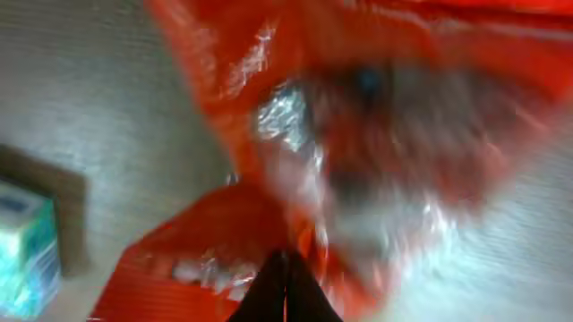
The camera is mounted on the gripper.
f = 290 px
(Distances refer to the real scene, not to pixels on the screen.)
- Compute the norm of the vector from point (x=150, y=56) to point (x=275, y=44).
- Somewhere around 4.8 cm.
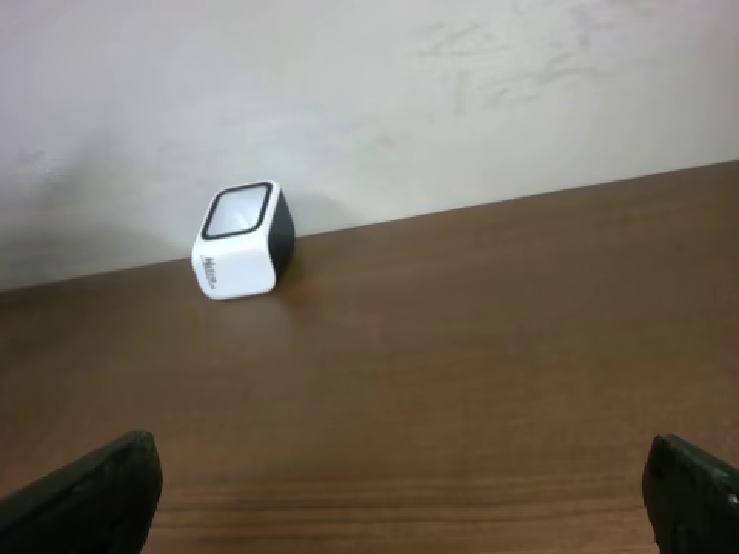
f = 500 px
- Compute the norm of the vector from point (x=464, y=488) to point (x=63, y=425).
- Somewhere around 34.9 cm.
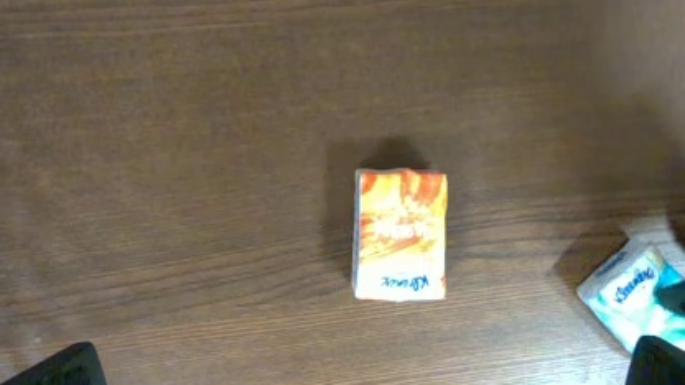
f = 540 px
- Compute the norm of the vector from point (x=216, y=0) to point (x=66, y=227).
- Somewhere around 16.4 cm.
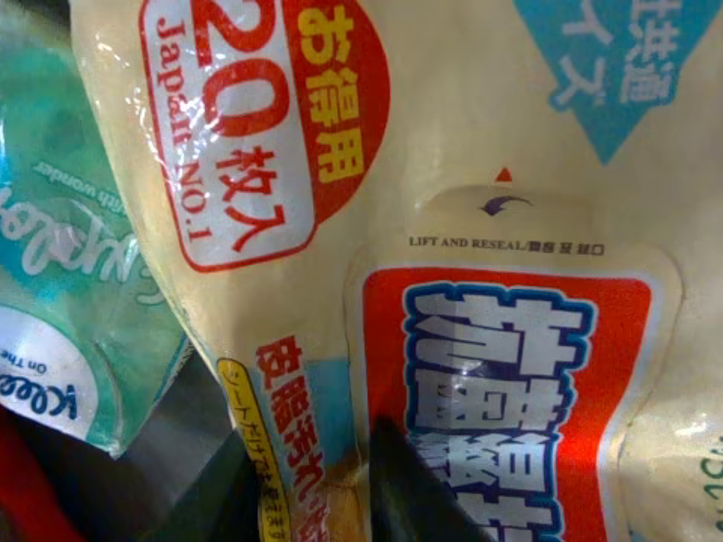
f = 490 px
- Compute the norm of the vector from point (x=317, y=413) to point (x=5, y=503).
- Somewhere around 8.3 cm.
